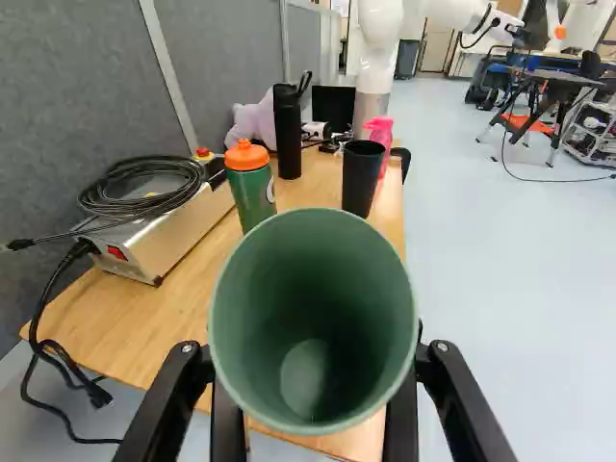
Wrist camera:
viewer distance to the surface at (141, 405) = 9cm
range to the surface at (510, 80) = 389cm
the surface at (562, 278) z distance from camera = 133cm
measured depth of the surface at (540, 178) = 225cm
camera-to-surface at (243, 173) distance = 35cm
